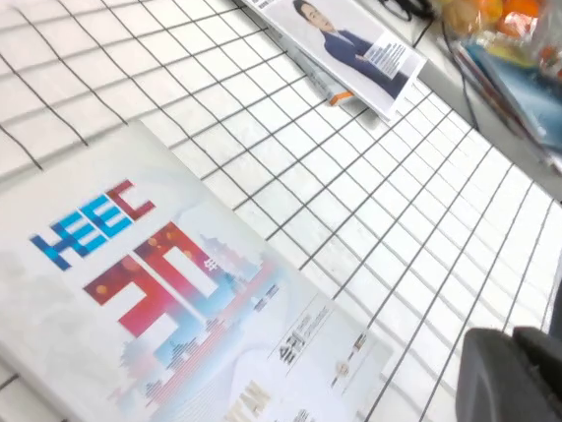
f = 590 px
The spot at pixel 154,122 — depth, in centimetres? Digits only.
56.0
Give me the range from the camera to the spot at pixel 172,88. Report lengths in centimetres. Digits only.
60.7
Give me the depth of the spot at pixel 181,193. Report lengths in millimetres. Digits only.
504
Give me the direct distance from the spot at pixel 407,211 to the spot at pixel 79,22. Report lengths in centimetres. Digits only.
40.7
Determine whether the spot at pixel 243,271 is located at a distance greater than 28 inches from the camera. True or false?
False
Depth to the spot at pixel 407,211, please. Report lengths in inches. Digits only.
27.4
